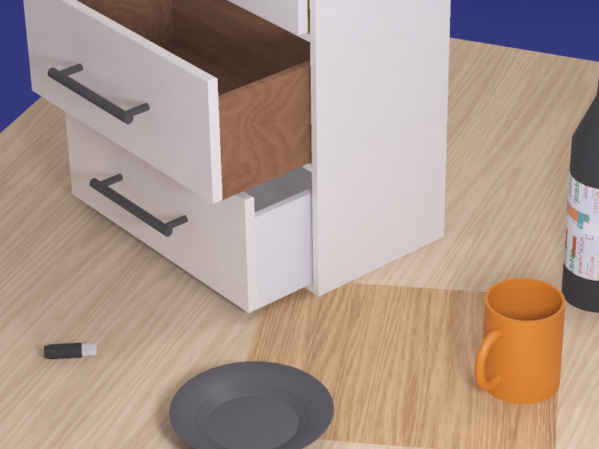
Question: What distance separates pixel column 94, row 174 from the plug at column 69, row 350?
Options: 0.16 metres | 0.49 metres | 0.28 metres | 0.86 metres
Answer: 0.28 metres

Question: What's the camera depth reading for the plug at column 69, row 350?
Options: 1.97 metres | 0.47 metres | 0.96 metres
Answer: 1.97 metres

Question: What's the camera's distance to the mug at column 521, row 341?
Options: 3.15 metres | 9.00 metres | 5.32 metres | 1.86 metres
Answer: 1.86 metres

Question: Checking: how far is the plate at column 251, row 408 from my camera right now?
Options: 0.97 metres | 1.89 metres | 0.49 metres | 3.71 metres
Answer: 1.89 metres

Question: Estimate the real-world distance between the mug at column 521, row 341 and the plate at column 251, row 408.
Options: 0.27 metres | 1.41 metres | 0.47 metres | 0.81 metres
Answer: 0.27 metres

